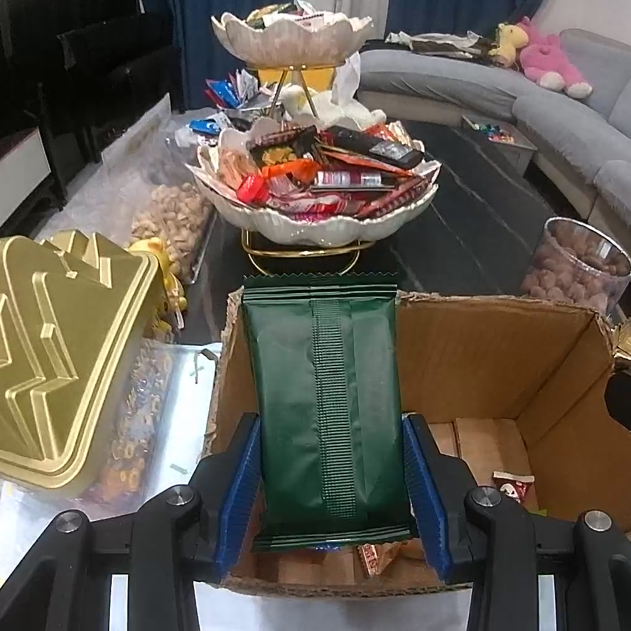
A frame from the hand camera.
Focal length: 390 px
direct distance the dark green foil snack packet near (321, 336)–the cardboard box near (505, 379) (millimetres) = 195
the dark green foil snack packet near (321, 336) - width (millimetres) = 43
the dark green foil snack packet near (321, 336) camera range (millimetres) = 124
